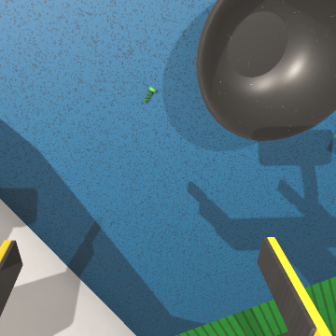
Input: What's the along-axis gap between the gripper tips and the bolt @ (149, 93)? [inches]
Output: About 10.0 in, forward only.
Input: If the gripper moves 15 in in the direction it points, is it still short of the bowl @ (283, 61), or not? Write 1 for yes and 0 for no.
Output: 0
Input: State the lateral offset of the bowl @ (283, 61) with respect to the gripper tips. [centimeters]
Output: 17.2 cm right to line up with the bowl @ (283, 61).
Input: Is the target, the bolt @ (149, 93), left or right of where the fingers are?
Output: Easy: right.
